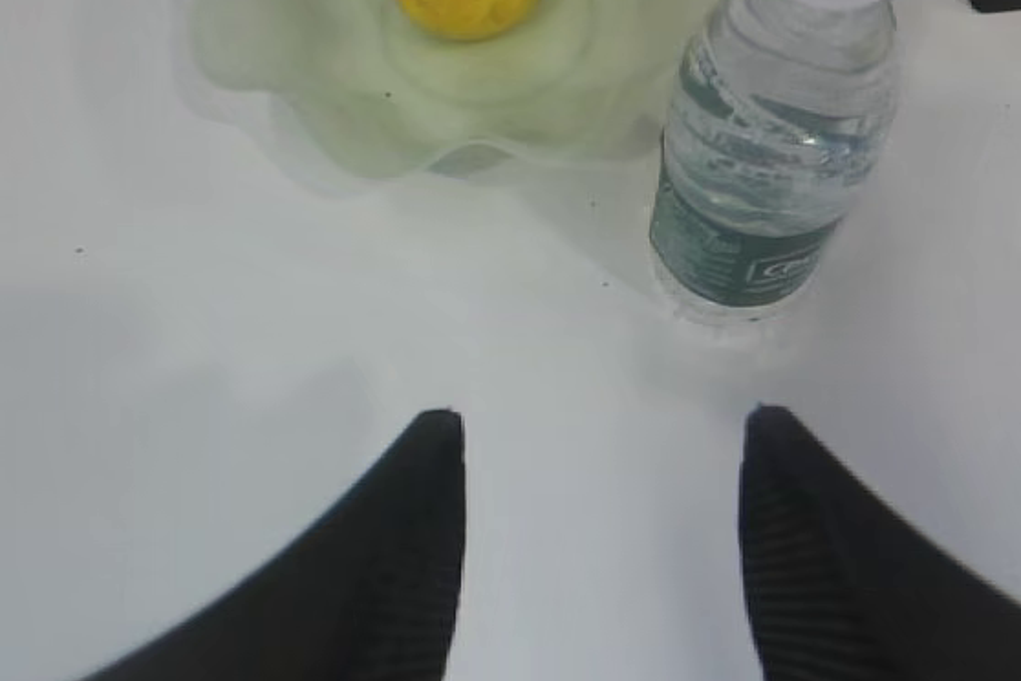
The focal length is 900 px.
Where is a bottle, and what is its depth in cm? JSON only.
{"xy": [787, 90], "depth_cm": 20.8}
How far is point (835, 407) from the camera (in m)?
0.314
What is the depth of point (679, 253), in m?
0.286
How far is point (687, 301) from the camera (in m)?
0.313
